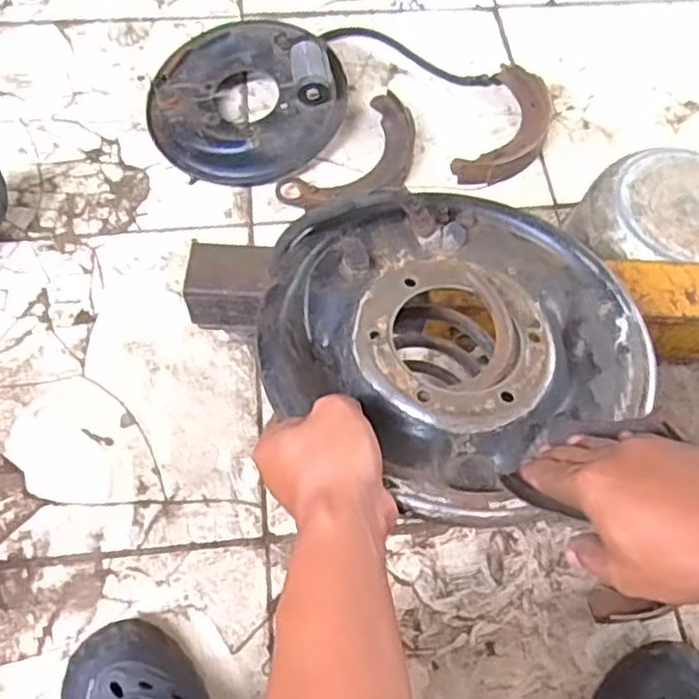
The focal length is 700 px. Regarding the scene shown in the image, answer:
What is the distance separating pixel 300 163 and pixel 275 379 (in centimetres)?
54.0

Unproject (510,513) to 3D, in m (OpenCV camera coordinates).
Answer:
(0.095, 0.097, 0.417)

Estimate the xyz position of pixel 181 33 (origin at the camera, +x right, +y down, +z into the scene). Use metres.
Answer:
(-0.247, -0.466, 1.039)

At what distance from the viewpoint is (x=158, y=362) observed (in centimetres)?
81.1

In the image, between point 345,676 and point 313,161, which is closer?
point 345,676

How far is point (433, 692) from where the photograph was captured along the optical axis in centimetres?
66.2

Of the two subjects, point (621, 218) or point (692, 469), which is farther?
point (621, 218)

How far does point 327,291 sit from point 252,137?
481mm

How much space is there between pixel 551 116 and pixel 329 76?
0.322m

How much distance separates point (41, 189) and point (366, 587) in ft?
2.542

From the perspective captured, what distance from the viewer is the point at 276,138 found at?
36.15 inches

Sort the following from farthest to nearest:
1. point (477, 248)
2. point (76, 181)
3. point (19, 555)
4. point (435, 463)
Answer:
point (76, 181)
point (19, 555)
point (477, 248)
point (435, 463)

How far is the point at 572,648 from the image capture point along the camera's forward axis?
0.687 metres

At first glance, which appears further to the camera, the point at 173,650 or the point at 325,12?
the point at 325,12

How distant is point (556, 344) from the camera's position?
505 mm

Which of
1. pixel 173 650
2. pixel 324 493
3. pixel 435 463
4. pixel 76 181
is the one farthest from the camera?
pixel 76 181

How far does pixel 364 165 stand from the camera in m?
0.932

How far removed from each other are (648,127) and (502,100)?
20.8 centimetres

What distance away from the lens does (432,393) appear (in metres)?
0.470

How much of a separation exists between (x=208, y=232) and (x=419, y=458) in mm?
546

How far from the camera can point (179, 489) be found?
74.3 cm

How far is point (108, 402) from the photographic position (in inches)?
30.88

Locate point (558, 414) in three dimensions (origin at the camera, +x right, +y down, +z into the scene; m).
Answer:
(0.139, 0.044, 0.471)
